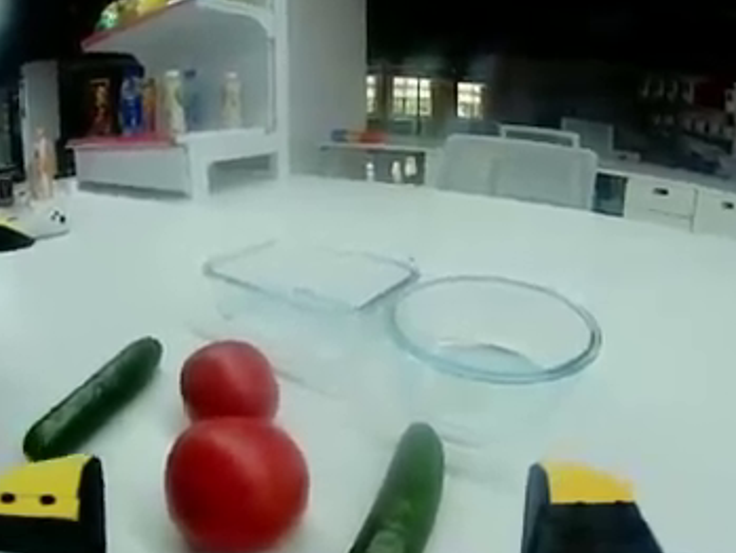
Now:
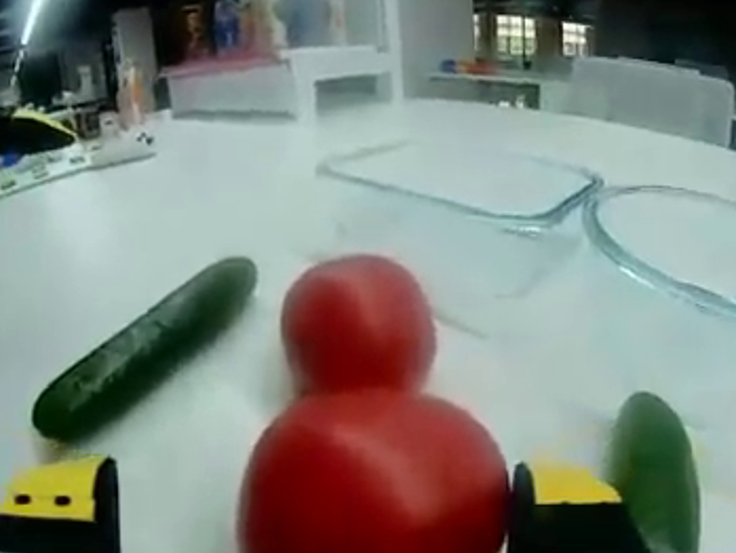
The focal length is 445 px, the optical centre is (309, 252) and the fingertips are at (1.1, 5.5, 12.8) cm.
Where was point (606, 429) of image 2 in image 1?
[392, 448]
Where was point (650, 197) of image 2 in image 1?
[454, 285]
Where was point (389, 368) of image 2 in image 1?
[246, 409]
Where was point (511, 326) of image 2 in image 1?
[336, 383]
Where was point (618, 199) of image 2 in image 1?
[424, 291]
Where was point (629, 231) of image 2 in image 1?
[424, 317]
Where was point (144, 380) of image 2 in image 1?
[94, 421]
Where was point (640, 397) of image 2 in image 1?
[416, 427]
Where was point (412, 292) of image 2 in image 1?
[263, 365]
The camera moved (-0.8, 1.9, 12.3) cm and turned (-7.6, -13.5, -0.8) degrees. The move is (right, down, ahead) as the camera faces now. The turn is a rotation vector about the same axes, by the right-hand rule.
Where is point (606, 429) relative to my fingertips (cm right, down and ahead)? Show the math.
In image 1: (392, 448)
Lens distortion: too large to triangulate
Depth by eye ≈ 14.9 cm
Right of the camera ≈ 12.8 cm
Down from the camera ≈ 7.6 cm
Offset = (right, down, depth) - fingertips = (12.8, 7.6, 14.9) - (1.1, 5.5, 12.8) = (11.7, 2.1, 2.1) cm
Between the fingers? no
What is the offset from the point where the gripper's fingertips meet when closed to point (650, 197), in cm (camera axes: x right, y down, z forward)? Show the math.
In image 1: (454, 285)
Lens distortion: too large to triangulate
Depth by eye ≈ 22.5 cm
Right of the camera ≈ 22.2 cm
Down from the camera ≈ -3.6 cm
Offset = (right, down, depth) - fingertips = (22.2, -3.6, 22.5) - (1.1, 5.5, 12.8) = (21.1, -9.1, 9.7) cm
Between the fingers? no
